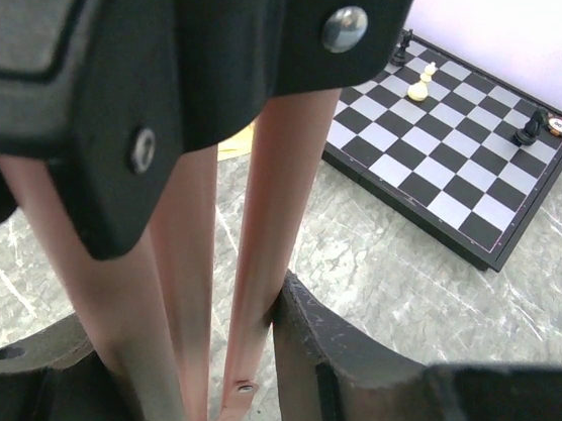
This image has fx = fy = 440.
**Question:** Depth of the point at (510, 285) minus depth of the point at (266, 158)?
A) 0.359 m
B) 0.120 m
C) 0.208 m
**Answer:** A)

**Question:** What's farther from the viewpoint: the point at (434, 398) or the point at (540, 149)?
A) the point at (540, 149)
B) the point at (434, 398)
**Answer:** A)

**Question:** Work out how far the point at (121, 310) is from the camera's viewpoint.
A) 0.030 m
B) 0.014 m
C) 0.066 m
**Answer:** C)

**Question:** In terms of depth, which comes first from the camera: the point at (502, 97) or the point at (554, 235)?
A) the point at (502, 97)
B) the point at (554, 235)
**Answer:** B)

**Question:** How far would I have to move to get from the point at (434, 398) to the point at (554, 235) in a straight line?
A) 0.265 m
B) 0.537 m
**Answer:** B)

